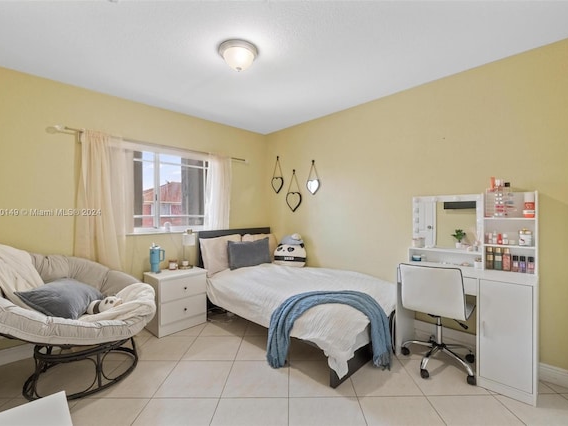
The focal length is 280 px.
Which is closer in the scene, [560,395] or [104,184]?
[560,395]

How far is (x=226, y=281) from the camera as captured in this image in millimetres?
3264

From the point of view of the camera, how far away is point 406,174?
2.96 m

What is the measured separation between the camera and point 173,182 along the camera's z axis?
368 cm

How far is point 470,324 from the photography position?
2.52m

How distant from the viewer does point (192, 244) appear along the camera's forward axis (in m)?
3.59

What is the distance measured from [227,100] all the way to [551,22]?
9.33 feet

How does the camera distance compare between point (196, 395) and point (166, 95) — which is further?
point (166, 95)

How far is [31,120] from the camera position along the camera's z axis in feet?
8.75

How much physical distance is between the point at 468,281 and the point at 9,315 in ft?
10.5

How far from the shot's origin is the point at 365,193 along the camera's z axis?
333 centimetres

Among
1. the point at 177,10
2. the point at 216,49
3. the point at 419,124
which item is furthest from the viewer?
the point at 419,124

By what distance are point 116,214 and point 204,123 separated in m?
1.64

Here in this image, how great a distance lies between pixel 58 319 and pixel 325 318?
1871 mm

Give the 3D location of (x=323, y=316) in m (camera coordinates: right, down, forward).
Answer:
(0.31, 0.82, 2.20)

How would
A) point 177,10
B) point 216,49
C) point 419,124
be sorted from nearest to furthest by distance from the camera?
1. point 177,10
2. point 216,49
3. point 419,124

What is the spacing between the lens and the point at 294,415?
1.83 metres

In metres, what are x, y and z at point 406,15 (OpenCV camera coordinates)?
(0.81, -1.30, 1.82)

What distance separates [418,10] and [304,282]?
250 cm

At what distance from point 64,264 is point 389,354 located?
3.05 metres

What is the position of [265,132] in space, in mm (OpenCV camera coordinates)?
(-295, -1308, 4555)

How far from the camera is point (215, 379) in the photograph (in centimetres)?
225
